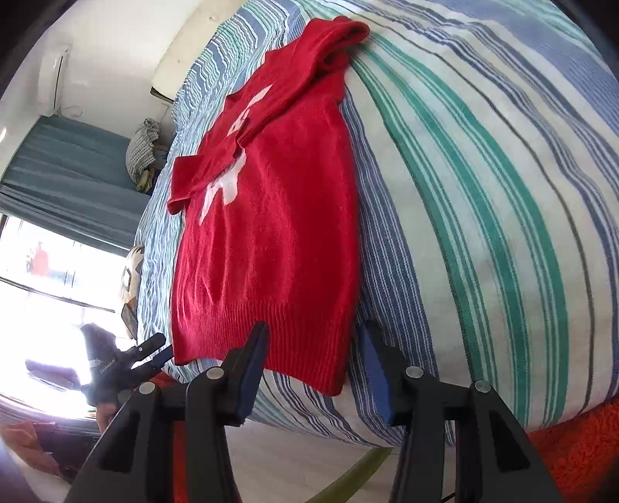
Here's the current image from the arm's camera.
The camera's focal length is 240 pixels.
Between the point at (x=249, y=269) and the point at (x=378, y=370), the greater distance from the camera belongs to the point at (x=249, y=269).
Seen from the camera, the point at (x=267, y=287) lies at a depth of 5.7 inches.
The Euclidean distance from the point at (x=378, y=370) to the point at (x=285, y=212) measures 4.1 inches.
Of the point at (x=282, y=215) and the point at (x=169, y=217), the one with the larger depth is the point at (x=169, y=217).
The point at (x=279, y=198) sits 6.0 inches from the camera.
